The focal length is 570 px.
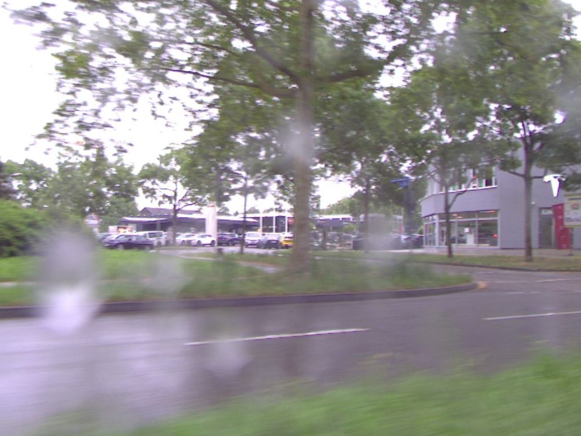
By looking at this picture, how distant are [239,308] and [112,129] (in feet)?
32.3

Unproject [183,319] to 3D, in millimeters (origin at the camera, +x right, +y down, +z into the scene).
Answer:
(-2070, 1883, 10717)

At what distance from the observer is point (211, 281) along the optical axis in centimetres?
1121

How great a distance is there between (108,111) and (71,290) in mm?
9096

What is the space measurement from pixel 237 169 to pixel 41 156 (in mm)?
33079

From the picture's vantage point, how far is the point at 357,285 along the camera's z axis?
13037mm

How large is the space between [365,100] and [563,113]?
17198mm

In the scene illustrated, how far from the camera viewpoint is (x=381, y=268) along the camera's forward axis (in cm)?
1641

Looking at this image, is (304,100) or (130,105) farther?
(130,105)

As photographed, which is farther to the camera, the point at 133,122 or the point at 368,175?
the point at 368,175

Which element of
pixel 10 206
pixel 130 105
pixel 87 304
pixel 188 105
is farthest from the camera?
pixel 10 206

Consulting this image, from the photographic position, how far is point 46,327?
913cm

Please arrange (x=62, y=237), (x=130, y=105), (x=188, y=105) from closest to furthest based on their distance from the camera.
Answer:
(x=130, y=105) < (x=188, y=105) < (x=62, y=237)

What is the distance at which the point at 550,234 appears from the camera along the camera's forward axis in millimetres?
44905

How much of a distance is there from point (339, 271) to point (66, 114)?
30.0ft

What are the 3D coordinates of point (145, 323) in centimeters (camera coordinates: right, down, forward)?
(-272, 189, 1030)

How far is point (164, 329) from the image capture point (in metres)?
10.5

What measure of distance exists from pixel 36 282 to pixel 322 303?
16.8 feet

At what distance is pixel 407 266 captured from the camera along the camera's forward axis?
48.0ft

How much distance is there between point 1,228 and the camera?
2360 centimetres

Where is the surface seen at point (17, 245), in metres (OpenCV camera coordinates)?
(-12.61, 1.19, 24.79)

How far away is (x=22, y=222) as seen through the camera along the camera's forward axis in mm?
25180
